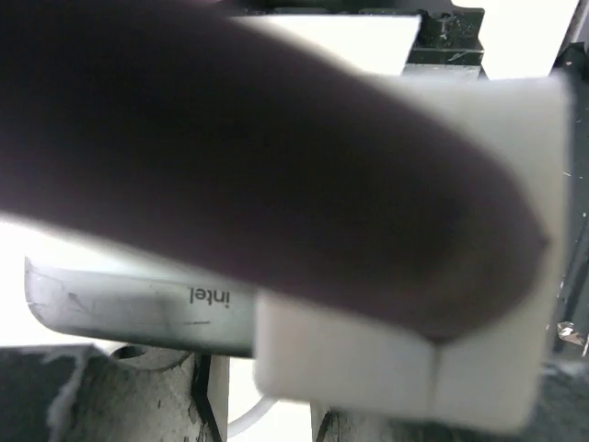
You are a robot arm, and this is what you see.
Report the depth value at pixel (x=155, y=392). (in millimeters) approximately 46 millimeters
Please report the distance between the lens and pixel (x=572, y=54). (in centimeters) approximately 26.2 centimeters
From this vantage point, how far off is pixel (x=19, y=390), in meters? approximately 0.032 meters
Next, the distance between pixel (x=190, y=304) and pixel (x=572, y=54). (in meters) approximately 0.307 meters
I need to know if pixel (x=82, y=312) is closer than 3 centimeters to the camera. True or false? false
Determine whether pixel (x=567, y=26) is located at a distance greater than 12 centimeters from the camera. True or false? true
